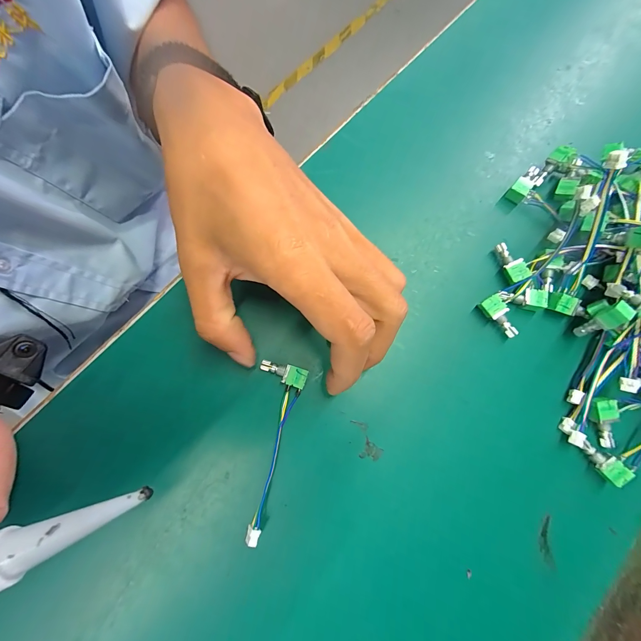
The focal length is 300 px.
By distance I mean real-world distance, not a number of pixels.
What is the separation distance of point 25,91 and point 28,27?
0.102 ft

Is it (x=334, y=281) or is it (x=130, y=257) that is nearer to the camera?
(x=334, y=281)

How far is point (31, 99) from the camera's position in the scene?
0.579 ft

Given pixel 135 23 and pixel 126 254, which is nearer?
pixel 135 23

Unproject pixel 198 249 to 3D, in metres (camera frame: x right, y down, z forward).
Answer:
(-0.058, -0.034, 0.144)

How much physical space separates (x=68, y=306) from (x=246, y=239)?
201mm

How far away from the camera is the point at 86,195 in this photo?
0.788ft

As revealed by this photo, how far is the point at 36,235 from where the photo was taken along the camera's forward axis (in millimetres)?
206

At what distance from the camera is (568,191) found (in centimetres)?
20.7

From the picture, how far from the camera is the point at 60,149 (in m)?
0.21

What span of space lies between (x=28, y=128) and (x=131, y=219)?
0.11m

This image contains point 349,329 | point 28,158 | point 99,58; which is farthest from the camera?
point 28,158

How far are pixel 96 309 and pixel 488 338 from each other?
305mm

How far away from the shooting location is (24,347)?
7.88 inches

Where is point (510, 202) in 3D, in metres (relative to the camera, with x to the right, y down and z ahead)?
(0.136, -0.085, 0.217)

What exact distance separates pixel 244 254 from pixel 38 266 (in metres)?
0.19

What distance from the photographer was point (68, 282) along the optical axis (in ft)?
0.77

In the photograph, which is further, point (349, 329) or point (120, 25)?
point (120, 25)

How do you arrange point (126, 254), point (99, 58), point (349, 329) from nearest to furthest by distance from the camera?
point (349, 329) → point (99, 58) → point (126, 254)

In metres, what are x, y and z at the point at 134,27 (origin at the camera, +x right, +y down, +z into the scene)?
(-0.114, -0.181, 0.186)

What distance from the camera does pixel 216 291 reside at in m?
0.15

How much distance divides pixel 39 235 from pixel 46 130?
6.8cm

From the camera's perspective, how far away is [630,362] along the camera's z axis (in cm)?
17.9
